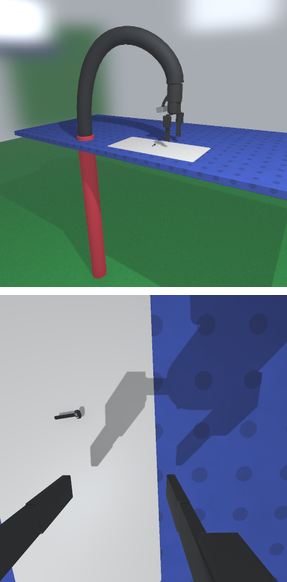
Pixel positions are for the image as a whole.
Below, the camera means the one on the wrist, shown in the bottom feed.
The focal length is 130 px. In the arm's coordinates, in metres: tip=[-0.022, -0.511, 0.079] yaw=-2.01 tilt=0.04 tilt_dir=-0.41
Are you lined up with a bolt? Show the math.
Bolt: pixel (69, 415)
Where the gripper would land: (124, 472)
Offset right in the picture: about -0.056 m
Offset up in the picture: about 0.068 m
Picture right, in the arm's axes = (cos(yaw), sin(yaw)) = (cos(-2.01), sin(-2.01)) = (-0.425, -0.905)
Picture up, in the arm's axes = (-sin(yaw), cos(yaw)) = (0.905, -0.425)
Move = offset right * picture right + offset up * picture up = -0.056 * (-0.425, -0.905) + 0.068 * (0.905, -0.425) = (0.085, 0.022) m
Goal = tip + move = (-0.022, -0.511) + (0.085, 0.022) = (0.063, -0.489) m
Distance to move = sqrt(0.085^2 + 0.022^2) = 0.088 m
Lined up (within 0.02 m)? 0.088 >= 0.02, so no
